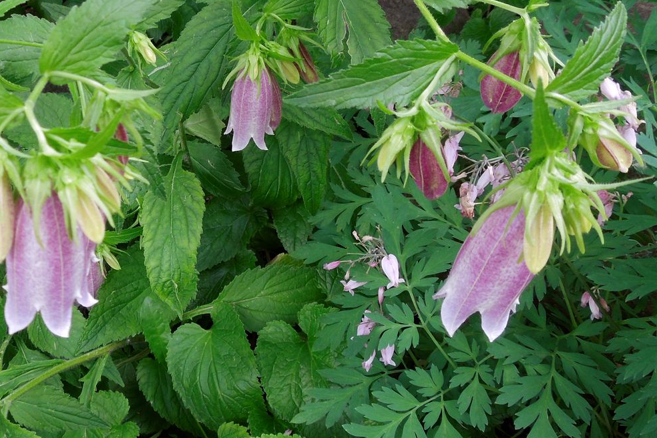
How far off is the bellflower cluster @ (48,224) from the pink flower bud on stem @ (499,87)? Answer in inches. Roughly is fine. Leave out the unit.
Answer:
9
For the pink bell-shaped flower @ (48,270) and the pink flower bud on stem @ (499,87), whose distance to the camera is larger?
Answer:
pink flower bud on stem
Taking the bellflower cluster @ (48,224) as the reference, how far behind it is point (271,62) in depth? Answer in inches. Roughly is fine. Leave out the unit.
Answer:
5
